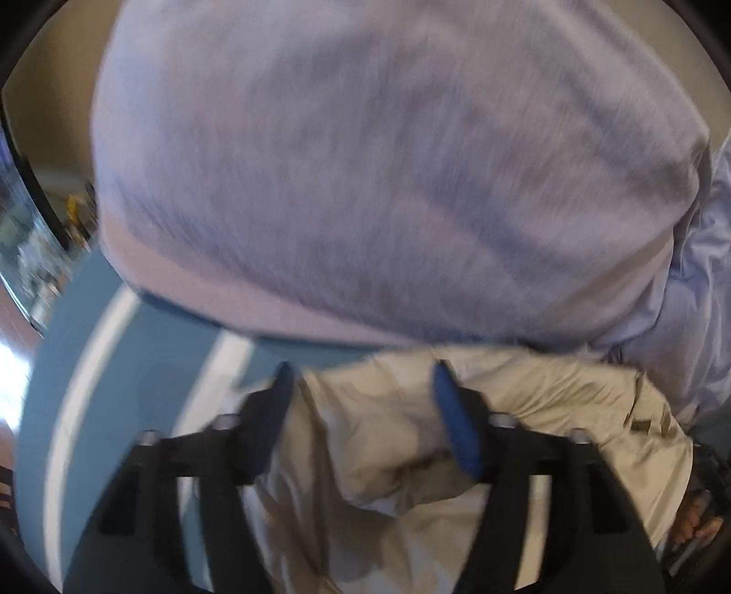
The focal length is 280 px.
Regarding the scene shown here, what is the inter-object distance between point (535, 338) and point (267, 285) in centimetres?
27.1

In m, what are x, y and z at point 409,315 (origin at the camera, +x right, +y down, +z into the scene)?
(0.039, 0.016, 0.239)

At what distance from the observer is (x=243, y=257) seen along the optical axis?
0.704 ft

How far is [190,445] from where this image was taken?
0.205 ft

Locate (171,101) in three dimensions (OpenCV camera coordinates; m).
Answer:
(-0.142, -0.145, 0.131)

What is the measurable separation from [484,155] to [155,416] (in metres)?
0.322

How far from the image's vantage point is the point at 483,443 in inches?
2.69

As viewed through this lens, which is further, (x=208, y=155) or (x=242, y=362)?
(x=242, y=362)

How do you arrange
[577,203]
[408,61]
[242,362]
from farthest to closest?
1. [242,362]
2. [577,203]
3. [408,61]

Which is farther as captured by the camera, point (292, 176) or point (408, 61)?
point (292, 176)

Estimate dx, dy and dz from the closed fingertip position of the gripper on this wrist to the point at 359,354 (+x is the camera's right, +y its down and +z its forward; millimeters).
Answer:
(-4, 18, 126)

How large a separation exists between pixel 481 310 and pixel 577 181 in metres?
0.127

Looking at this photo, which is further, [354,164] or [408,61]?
[354,164]

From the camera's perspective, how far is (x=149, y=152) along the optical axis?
0.522 feet

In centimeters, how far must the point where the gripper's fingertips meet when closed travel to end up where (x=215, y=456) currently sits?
8.2

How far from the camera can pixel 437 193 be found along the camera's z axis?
15.3cm

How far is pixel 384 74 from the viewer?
11.3cm

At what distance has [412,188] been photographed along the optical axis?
153 millimetres

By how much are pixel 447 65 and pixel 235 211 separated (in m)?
0.167

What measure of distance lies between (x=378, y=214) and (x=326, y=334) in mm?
122

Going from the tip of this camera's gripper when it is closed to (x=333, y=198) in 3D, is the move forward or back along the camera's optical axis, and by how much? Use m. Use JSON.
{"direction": "forward", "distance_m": 0.034}

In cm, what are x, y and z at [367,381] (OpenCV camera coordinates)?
(0.3, 6.5, 21.1)

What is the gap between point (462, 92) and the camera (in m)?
0.113

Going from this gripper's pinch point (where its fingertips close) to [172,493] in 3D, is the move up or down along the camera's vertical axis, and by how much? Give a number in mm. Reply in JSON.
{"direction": "down", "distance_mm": 22}

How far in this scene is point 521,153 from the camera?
0.420 feet

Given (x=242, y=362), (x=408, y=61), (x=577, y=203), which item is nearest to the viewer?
(x=408, y=61)

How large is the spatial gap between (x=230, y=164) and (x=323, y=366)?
0.597 feet
